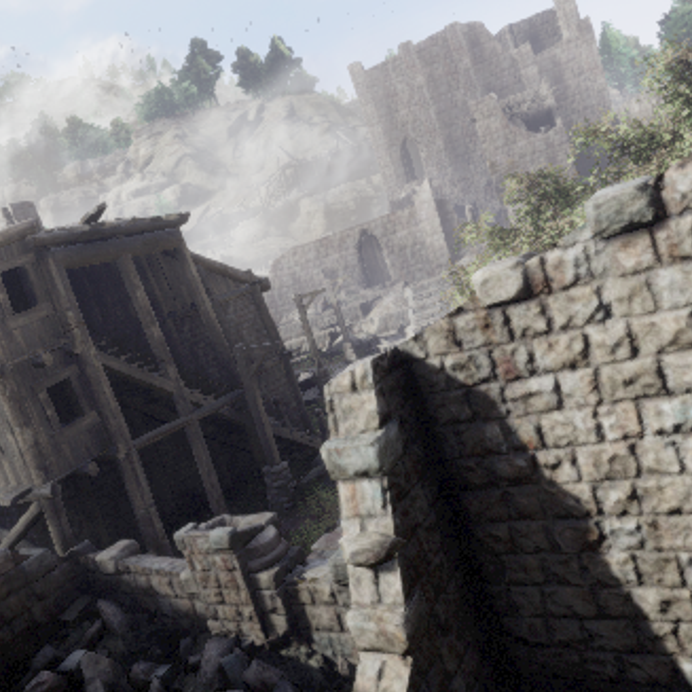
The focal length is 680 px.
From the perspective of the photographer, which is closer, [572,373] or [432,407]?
[572,373]

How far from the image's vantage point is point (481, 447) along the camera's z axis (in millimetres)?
8997

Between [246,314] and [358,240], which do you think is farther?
[358,240]

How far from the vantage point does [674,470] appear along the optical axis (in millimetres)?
7933

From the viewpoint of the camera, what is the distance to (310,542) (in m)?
16.5

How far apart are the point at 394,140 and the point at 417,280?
23.2 meters

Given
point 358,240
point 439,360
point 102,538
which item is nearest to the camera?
point 439,360

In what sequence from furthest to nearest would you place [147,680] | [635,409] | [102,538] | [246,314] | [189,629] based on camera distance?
[246,314] > [102,538] > [189,629] > [147,680] > [635,409]

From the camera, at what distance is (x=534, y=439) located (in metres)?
8.61

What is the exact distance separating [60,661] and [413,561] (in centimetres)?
845

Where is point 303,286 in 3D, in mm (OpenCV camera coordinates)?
(-3159, -4214, 48638)

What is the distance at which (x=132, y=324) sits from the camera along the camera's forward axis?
20.3 m

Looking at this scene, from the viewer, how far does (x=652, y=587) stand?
843cm

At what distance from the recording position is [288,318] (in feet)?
159

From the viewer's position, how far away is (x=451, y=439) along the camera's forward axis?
30.1 feet

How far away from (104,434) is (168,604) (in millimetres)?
4900

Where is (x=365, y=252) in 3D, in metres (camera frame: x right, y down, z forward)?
(1.21, -6.46, 47.64)

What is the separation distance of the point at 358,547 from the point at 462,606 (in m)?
2.14

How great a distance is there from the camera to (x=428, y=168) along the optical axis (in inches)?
2540

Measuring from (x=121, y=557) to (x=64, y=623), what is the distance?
67.7 inches

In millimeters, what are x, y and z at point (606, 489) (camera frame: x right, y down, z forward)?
(3118, 1747, 8364)

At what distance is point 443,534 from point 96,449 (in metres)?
10.1

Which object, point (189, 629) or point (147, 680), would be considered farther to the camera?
point (189, 629)
